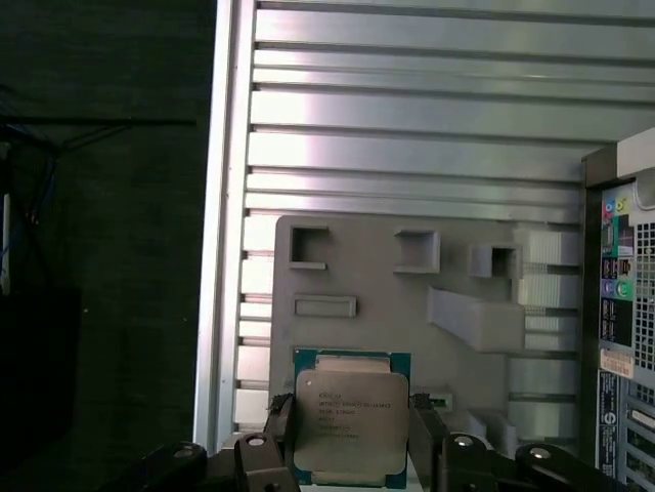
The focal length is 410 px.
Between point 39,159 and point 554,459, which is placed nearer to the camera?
point 554,459

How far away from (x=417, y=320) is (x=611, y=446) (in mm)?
201

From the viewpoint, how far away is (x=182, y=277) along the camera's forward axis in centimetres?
120.0

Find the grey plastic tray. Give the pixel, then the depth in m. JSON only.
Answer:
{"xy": [379, 267], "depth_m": 0.371}

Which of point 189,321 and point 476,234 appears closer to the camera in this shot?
point 476,234

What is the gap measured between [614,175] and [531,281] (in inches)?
4.36

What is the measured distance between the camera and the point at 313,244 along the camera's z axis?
0.372 metres

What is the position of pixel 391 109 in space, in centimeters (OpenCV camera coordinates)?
(6.2, -13.3, 38.2)

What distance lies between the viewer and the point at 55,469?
1189mm

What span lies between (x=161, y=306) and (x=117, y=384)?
0.865ft

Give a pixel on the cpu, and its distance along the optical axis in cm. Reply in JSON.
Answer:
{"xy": [350, 420], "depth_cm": 15.1}

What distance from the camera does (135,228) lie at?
3.965 ft

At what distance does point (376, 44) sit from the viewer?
383mm

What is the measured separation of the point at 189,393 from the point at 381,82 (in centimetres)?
109.0

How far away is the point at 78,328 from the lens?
1.197 meters

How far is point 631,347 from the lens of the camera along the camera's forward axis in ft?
1.044

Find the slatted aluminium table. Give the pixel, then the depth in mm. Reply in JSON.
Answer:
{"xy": [409, 154], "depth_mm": 380}

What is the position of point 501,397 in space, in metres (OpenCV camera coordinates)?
(0.161, 0.134, 0.367)

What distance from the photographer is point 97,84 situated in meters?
1.238

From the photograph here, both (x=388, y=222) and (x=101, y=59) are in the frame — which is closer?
(x=388, y=222)
